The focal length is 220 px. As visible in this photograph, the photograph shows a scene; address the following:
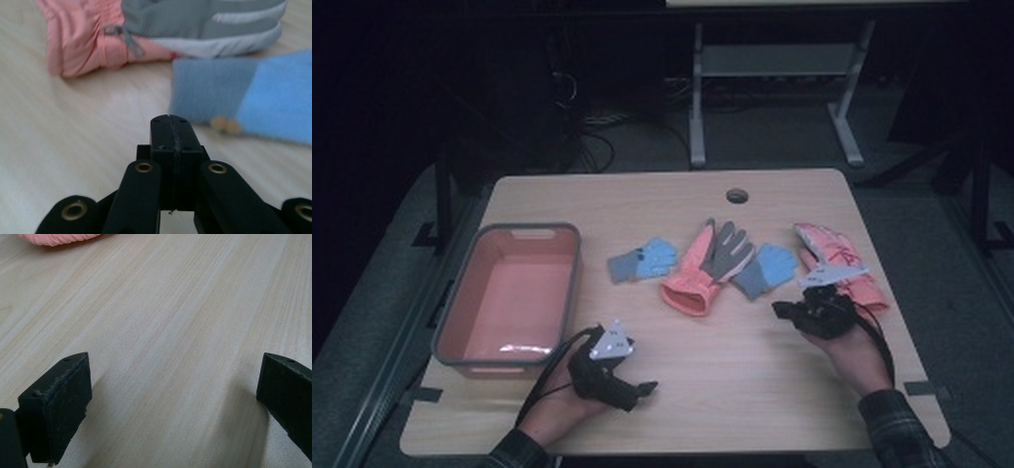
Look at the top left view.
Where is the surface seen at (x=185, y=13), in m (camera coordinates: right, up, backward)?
(0.025, 0.087, -0.182)

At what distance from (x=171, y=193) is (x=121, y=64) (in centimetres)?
13.4

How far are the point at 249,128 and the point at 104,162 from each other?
0.341 ft

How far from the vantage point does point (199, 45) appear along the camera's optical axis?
0.588ft

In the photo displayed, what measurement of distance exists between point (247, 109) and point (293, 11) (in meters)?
0.13

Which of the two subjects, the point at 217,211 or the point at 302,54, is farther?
the point at 302,54

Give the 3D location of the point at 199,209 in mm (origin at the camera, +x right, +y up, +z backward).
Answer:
(14, -31, -72)

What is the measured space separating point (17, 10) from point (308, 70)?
297 mm

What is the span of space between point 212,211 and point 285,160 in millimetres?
111

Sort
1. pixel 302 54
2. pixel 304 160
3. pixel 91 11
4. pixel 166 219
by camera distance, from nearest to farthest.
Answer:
pixel 166 219 < pixel 304 160 < pixel 91 11 < pixel 302 54

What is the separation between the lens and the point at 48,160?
0.15 meters

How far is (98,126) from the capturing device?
0.16 metres

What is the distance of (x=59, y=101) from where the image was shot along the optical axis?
173mm

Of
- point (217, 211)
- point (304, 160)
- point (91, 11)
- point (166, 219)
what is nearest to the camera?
point (217, 211)

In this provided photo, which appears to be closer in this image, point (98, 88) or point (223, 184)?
point (223, 184)

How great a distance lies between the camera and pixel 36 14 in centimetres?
23.0

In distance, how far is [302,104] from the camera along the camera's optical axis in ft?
0.54

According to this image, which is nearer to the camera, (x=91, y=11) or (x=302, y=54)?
(x=91, y=11)

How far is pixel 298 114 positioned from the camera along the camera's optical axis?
160 millimetres

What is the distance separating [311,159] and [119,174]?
4.94 inches

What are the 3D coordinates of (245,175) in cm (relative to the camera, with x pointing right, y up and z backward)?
(5.7, -3.8, -14.1)

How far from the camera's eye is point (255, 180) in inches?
5.48

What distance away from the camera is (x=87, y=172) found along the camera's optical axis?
0.14 metres
